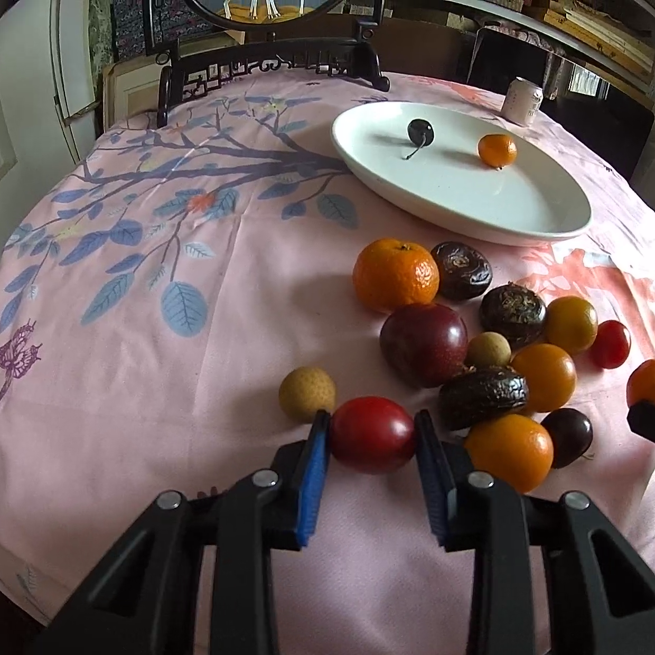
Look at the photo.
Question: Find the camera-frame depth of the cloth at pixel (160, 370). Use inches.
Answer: About 5.5in.

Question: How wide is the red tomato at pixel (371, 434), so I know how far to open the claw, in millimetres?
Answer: About 29mm.

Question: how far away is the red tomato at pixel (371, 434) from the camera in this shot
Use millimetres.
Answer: About 103mm.

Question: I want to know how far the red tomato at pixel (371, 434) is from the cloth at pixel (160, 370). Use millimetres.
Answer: About 115mm.

